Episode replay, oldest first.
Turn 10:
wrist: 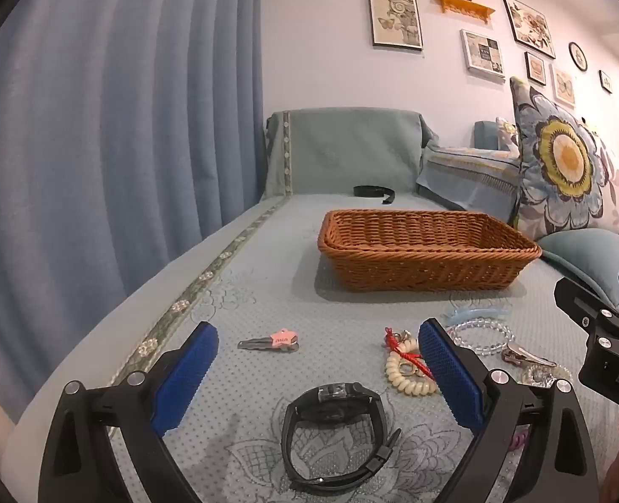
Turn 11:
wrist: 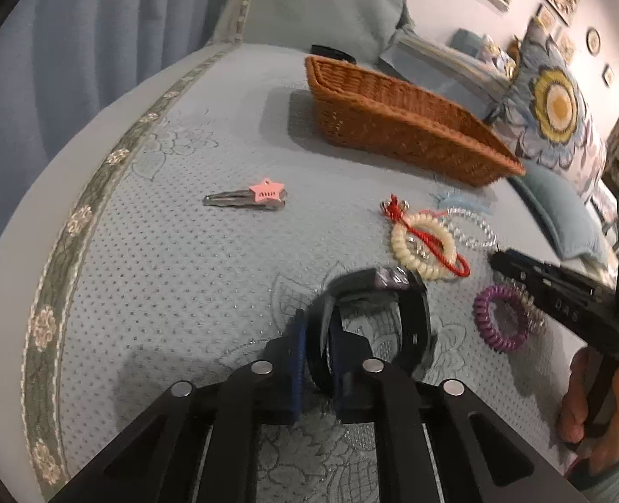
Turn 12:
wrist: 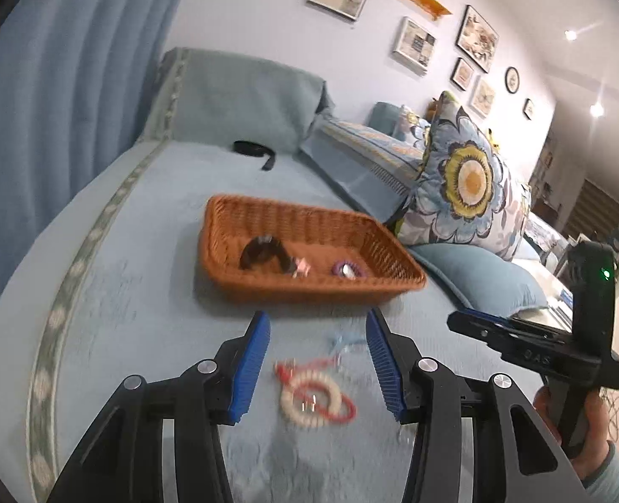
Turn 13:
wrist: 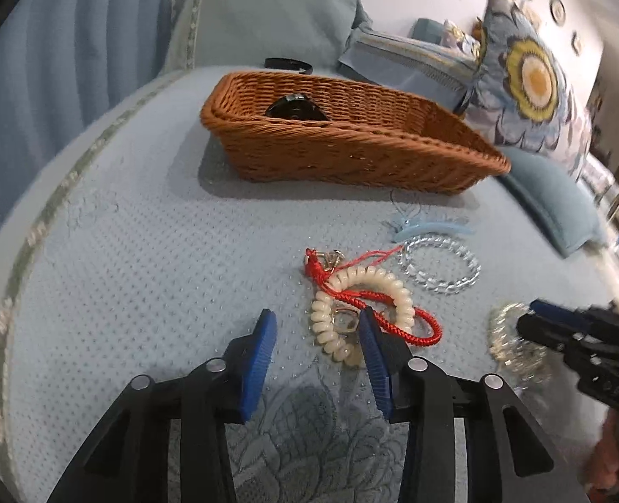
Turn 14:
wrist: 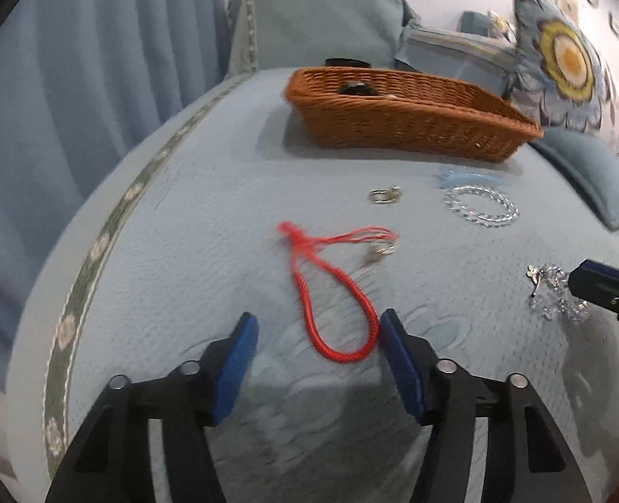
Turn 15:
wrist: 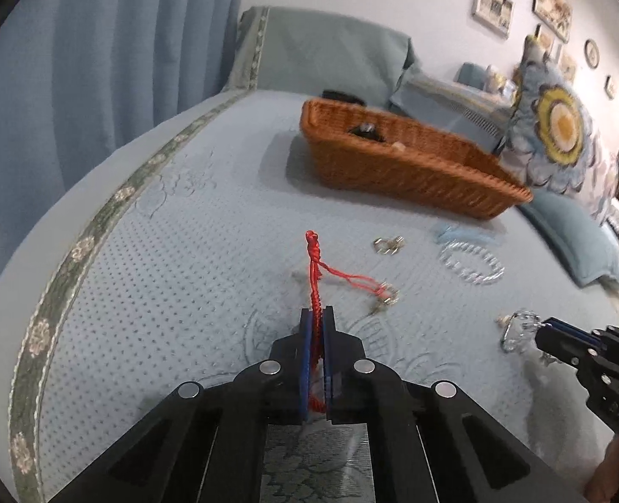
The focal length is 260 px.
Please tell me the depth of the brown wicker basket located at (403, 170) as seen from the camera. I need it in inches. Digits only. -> 8.9
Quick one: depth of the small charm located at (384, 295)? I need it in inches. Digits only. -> 6.4
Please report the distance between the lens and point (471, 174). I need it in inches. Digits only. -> 8.3
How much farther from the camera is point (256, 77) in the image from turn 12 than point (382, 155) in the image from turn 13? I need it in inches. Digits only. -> 31.0
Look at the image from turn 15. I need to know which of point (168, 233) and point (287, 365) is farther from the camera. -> point (168, 233)
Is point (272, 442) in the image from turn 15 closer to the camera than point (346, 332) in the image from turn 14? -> Yes.
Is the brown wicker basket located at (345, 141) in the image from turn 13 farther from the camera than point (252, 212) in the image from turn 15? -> No.
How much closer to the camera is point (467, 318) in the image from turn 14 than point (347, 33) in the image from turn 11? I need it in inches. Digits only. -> 27.6
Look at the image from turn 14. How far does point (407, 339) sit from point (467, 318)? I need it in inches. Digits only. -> 2.2
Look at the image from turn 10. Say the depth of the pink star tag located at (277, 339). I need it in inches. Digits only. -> 8.5
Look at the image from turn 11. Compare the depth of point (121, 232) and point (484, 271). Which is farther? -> point (484, 271)
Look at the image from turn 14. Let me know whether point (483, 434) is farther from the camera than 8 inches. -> No.
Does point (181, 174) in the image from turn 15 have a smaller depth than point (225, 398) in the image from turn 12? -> No.
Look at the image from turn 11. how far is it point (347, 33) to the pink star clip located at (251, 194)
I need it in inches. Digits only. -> 44.4
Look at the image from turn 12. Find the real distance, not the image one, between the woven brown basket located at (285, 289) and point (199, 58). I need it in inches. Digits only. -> 46.0
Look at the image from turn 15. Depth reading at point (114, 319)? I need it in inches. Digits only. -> 4.6
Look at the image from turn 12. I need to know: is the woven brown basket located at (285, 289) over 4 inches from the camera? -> Yes.
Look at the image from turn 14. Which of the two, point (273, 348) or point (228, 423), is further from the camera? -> point (273, 348)
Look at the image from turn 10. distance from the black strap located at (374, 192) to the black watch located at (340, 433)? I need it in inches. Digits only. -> 41.4
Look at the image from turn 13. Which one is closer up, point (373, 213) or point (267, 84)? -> point (373, 213)
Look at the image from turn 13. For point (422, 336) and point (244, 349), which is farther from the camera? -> point (422, 336)
